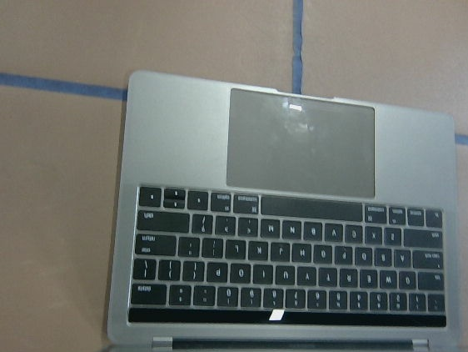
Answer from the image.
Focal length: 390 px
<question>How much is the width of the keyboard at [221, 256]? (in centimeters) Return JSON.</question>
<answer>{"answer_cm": 10.4}</answer>
